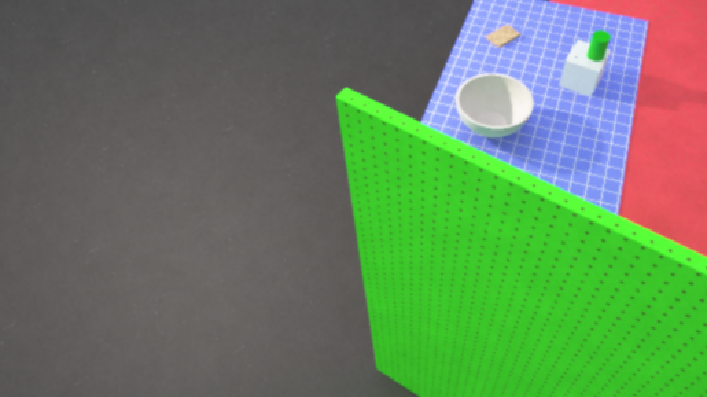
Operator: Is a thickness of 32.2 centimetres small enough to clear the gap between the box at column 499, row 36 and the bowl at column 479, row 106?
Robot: no
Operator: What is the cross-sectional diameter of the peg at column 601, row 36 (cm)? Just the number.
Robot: 3.3
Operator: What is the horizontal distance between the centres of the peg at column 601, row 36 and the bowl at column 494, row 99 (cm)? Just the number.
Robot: 23.4
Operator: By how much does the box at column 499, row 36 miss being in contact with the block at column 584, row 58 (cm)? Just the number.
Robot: 13.1
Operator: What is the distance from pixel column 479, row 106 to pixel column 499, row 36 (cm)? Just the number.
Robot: 21.8
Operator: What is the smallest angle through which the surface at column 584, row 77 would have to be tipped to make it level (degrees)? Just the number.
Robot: 90
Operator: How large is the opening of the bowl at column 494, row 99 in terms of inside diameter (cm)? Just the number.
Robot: 13.0
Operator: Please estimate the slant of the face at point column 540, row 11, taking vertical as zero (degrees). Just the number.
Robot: 90
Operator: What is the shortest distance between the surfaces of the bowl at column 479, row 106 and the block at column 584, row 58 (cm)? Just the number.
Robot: 10.8
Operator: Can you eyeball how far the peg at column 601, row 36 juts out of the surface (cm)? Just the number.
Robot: 4.7
